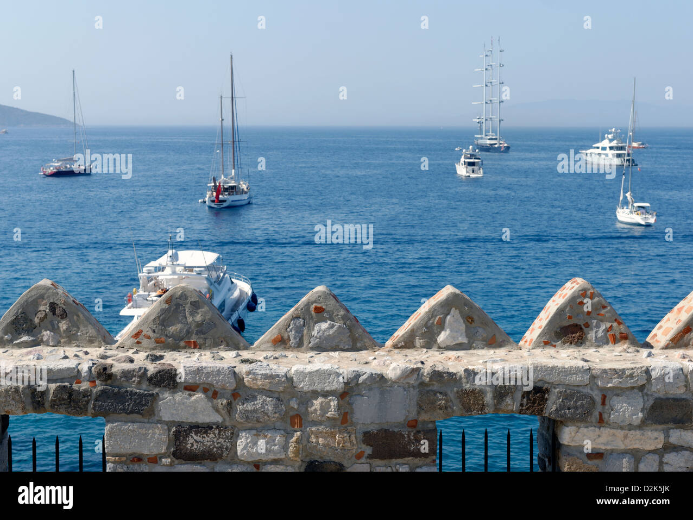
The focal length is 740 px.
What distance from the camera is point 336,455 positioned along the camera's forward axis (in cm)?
439

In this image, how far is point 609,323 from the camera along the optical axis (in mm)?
4760

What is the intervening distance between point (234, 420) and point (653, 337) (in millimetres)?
2762

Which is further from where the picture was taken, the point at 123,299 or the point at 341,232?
the point at 341,232

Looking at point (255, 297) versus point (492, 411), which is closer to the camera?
point (492, 411)

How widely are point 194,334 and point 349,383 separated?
1.09 metres

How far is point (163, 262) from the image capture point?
38278 millimetres

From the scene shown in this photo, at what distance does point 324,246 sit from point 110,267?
16675 millimetres

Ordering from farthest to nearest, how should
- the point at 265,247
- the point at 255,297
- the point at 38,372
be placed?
the point at 265,247, the point at 255,297, the point at 38,372

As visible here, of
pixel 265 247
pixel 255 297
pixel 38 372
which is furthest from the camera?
pixel 265 247

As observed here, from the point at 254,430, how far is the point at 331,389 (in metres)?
0.53

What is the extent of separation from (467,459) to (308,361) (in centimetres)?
1725

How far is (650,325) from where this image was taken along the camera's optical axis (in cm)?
3850

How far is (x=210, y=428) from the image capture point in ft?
14.4

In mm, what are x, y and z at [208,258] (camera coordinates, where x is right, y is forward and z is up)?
(-7352, 39379, 87)

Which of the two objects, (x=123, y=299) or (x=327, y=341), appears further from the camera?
(x=123, y=299)

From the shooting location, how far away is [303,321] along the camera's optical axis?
15.4 feet

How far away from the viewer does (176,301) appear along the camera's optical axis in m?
4.65

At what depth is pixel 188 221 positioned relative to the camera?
239 ft

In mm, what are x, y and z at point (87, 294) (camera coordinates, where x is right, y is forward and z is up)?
(-15671, 44536, -2101)

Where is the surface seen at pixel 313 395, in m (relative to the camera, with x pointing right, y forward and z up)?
(-0.20, 4.34, -0.80)

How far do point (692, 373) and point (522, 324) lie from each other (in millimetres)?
34405
